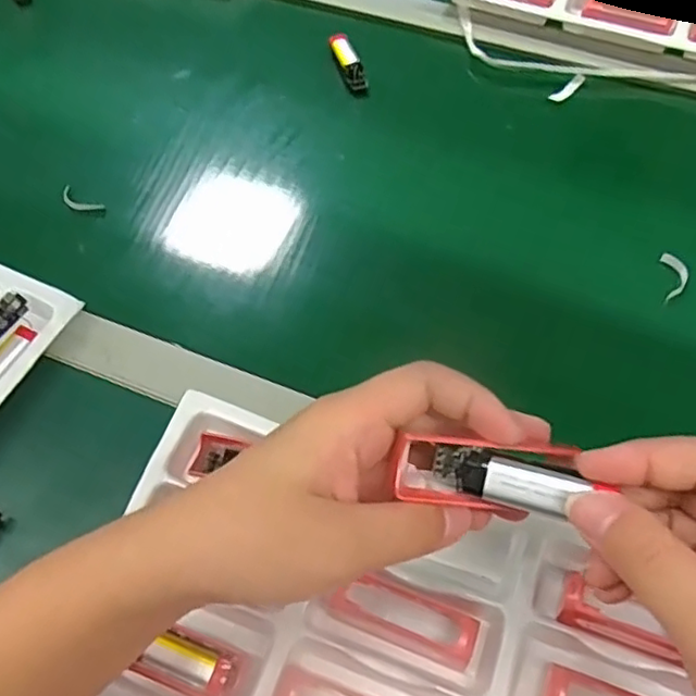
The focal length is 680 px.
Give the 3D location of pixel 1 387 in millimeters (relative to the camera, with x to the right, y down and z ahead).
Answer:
(-222, 25, 437)

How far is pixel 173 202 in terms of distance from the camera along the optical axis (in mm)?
1097

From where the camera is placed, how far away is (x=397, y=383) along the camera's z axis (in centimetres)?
27.0

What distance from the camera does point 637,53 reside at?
637 millimetres

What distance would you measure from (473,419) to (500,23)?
532 mm

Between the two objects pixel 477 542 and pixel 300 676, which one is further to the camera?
pixel 477 542

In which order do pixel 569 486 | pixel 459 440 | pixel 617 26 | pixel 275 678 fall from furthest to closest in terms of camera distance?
pixel 617 26 > pixel 275 678 > pixel 459 440 > pixel 569 486

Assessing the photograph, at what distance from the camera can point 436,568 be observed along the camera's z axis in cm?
39.1

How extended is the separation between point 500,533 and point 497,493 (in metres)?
0.155

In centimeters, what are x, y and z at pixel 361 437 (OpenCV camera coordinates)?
(0.5, 3.5, 26.2)

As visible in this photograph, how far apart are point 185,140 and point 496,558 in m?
0.809

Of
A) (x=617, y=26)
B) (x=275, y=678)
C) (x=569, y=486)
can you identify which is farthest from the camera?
(x=617, y=26)

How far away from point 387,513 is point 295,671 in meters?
0.144

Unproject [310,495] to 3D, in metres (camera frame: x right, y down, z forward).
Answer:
(-0.014, 0.055, 0.253)

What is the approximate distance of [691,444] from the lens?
0.773ft

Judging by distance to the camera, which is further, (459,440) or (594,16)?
(594,16)

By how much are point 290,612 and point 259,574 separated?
0.413 feet

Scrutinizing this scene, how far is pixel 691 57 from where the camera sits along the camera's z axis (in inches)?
24.56

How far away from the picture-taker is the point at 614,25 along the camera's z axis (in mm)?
638

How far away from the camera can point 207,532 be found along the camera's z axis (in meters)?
0.246

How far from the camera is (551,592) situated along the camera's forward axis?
1.249ft

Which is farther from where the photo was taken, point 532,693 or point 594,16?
point 594,16

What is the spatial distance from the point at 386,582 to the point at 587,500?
0.517 ft
